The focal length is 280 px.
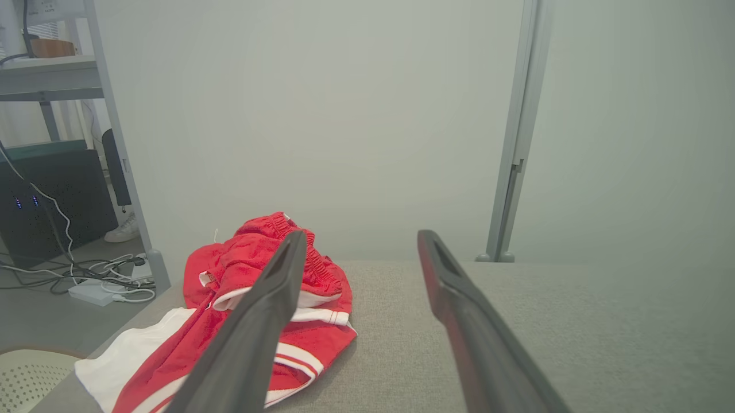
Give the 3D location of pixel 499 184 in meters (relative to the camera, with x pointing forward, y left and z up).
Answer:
(0.721, -0.343, 0.033)

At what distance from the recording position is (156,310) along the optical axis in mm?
382

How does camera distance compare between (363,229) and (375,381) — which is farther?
(363,229)

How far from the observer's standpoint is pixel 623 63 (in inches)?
24.27

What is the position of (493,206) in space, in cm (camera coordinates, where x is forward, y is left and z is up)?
(73.8, -33.5, -2.4)

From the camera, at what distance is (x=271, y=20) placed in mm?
608

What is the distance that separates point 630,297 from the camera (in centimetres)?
37.2

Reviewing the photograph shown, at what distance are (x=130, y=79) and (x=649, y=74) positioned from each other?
1.213 meters

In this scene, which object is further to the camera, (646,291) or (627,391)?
(646,291)

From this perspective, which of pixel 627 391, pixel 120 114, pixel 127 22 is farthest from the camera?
pixel 120 114

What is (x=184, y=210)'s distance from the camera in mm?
762

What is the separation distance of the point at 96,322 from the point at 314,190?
0.883 meters

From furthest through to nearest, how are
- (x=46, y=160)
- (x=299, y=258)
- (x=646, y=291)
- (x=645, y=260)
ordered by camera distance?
(x=46, y=160), (x=645, y=260), (x=646, y=291), (x=299, y=258)

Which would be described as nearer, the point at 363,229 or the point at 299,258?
the point at 299,258

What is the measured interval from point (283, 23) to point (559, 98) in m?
0.649

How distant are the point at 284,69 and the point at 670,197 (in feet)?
3.392

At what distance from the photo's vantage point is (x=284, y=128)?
684 mm

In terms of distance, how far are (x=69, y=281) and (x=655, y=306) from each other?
177.0 centimetres

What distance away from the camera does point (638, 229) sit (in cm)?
74.5

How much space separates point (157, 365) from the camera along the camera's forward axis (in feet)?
0.788

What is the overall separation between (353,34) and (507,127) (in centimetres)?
41.7

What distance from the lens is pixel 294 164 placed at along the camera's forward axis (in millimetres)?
713

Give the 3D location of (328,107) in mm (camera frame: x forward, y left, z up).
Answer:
(667, 86, 212)
